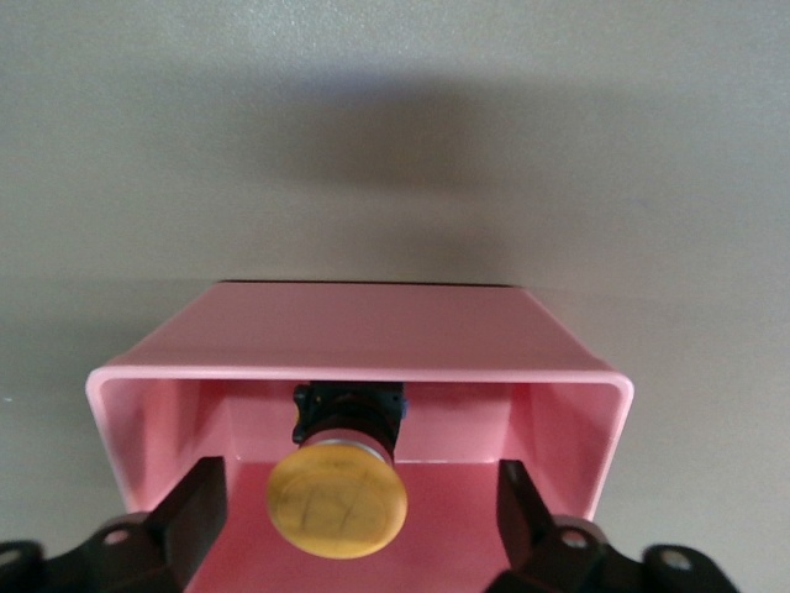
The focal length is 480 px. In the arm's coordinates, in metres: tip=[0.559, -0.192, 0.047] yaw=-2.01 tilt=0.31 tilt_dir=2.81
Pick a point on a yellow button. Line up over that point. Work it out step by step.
Yellow button: at (336, 499)
Where the gripper would land: (366, 472)
Error right in the picture ≈ -0.007 m
Error up in the picture ≈ 0.023 m (measured parallel to the ground, though from here the point appears below the landing spot)
Picture right, in the arm's axes = (cos(yaw), sin(yaw)) = (cos(-2.01), sin(-2.01)) = (-0.425, -0.905)
Picture up, in the arm's axes = (-sin(yaw), cos(yaw)) = (0.905, -0.425)
Move = error right × picture right + error up × picture up = -0.007 × (-0.425, -0.905) + 0.023 × (0.905, -0.425) = (0.024, -0.003) m
Goal = tip + move = (0.559, -0.192) + (0.024, -0.003) = (0.583, -0.195) m
Distance to move = √(0.024² + (-0.003)²) = 0.024 m
Already lined up (within 0.02 m)? 0.024 ≥ 0.02, so no
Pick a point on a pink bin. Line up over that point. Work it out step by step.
Pink bin: at (426, 339)
Where the gripper would land: (366, 472)
Error right in the picture ≈ 0.020 m
Error up in the picture ≈ 0.052 m
Picture right, in the arm's axes = (cos(yaw), sin(yaw)) = (cos(-2.01), sin(-2.01)) = (-0.425, -0.905)
Picture up, in the arm's axes = (-sin(yaw), cos(yaw)) = (0.905, -0.425)
Move = error right × picture right + error up × picture up = 0.020 × (-0.425, -0.905) + 0.052 × (0.905, -0.425) = (0.039, -0.040) m
Goal = tip + move = (0.559, -0.192) + (0.039, -0.040) = (0.598, -0.232) m
Distance to move = √(0.039² + (-0.040)²) = 0.056 m
Already lined up (within 0.02 m)? 0.056 ≥ 0.02, so no
